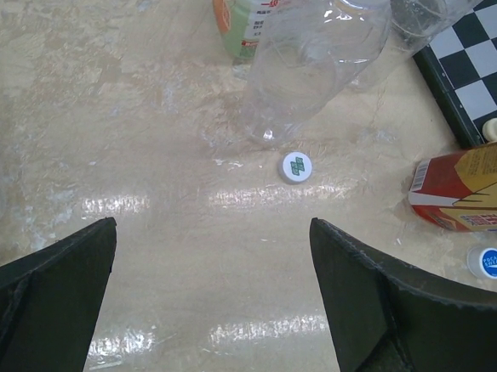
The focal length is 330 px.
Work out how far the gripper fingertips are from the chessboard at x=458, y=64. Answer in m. Approximately 0.345 m.
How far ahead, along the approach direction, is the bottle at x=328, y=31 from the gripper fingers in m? Approximately 0.075 m.
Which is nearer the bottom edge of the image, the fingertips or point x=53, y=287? Point x=53, y=287.
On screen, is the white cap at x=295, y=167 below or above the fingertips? Above.
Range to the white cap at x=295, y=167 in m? Approximately 0.311 m.
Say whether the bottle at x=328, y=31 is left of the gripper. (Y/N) N.
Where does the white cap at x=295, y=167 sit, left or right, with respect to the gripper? Right.
